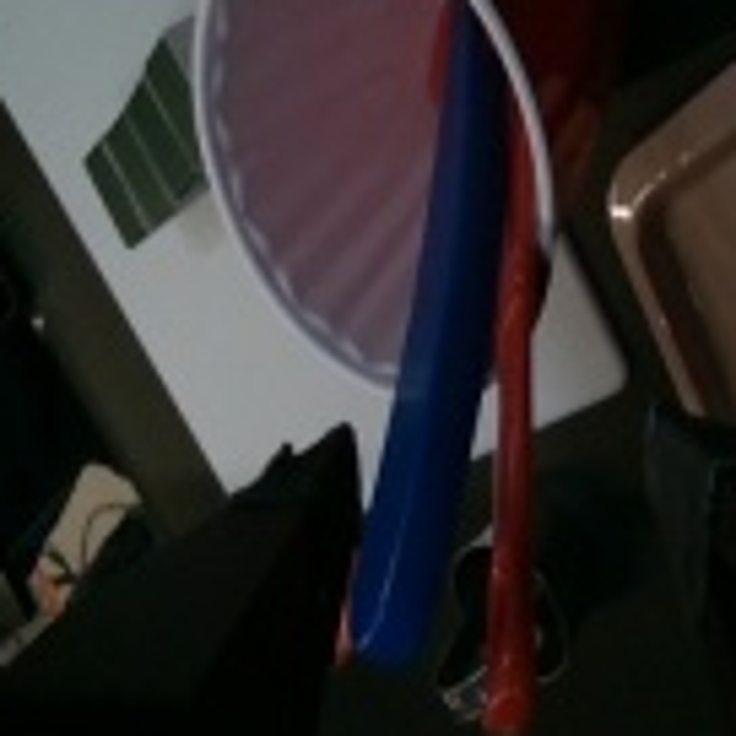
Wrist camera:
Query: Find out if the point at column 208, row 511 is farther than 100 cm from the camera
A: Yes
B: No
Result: B
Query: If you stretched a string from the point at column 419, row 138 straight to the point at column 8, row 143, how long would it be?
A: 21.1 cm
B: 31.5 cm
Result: B
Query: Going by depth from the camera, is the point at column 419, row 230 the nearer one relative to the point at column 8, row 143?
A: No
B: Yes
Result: B
